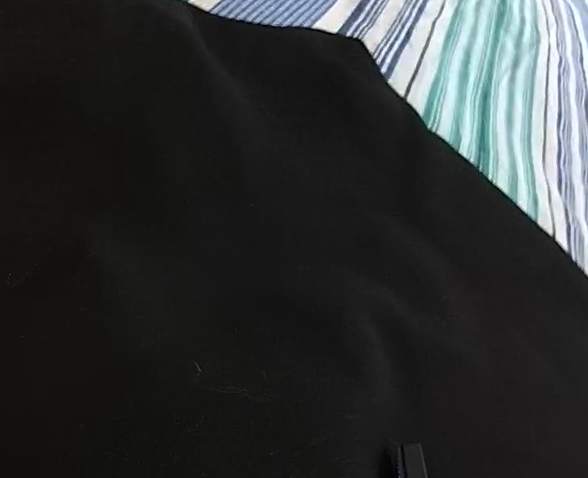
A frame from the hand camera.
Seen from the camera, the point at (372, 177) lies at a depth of 193 mm.
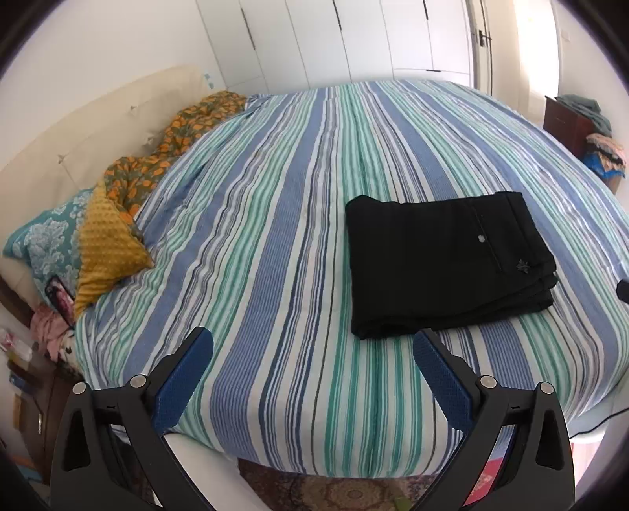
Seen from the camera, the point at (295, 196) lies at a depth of 500 mm.
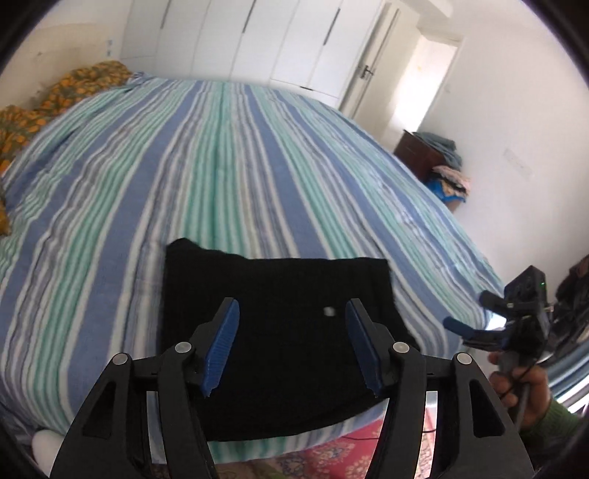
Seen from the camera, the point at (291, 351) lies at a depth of 251 mm.
